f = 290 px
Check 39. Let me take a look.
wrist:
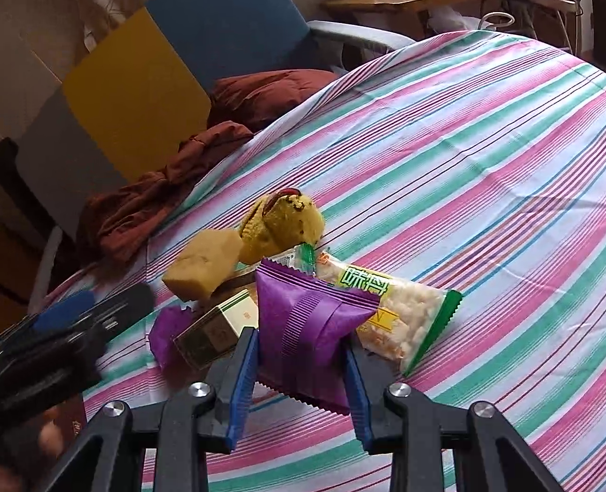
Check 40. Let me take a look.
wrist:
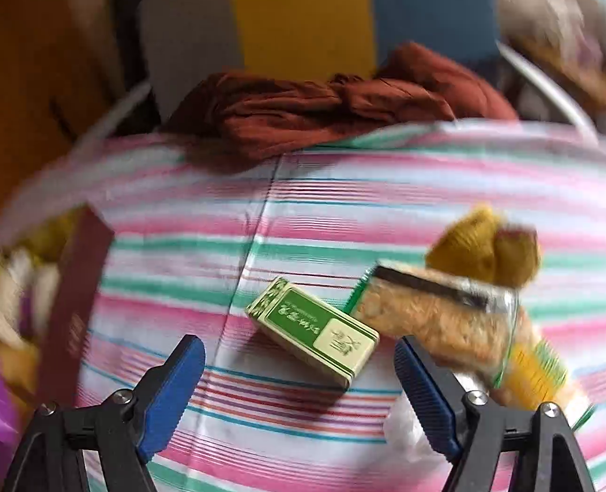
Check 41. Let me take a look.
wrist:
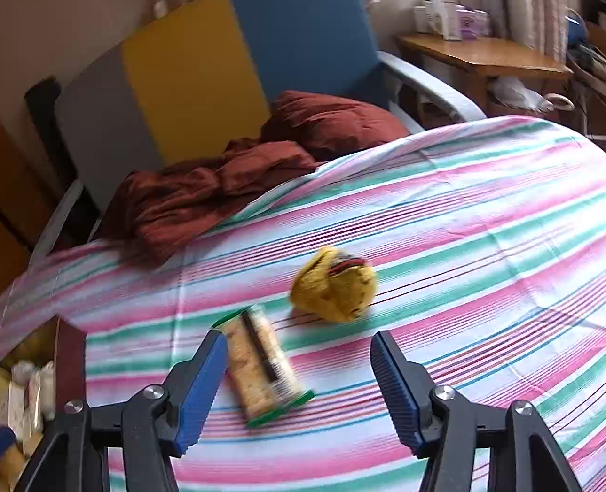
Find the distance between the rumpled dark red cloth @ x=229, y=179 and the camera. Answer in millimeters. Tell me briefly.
Around 363 millimetres.
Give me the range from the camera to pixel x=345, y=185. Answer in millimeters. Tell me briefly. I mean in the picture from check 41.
369 millimetres, roughly.
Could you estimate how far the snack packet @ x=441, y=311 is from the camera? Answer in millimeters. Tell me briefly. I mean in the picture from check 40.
The snack packet @ x=441, y=311 sits about 150 millimetres away.
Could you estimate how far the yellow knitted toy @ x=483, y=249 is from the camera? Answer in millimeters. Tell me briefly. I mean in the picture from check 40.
Its depth is about 157 millimetres.
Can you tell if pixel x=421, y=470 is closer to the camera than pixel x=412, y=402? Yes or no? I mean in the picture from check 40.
No
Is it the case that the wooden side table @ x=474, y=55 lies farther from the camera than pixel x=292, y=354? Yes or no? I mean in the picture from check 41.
Yes
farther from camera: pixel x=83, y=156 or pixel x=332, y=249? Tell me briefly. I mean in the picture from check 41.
Pixel x=83, y=156 is farther.
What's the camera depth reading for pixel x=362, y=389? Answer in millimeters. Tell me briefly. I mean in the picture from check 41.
210 millimetres.
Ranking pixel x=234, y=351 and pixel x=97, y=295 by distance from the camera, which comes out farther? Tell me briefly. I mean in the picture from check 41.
Pixel x=97, y=295 is deeper.
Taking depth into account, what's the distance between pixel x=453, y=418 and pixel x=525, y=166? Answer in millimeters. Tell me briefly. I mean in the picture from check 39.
approx 242 millimetres
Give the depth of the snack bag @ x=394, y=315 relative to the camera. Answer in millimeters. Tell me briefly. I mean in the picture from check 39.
About 165 millimetres from the camera.
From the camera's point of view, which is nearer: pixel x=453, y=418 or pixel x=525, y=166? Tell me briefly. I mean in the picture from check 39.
It looks like pixel x=453, y=418 is nearer.
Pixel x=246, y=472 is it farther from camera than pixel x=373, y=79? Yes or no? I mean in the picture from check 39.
No
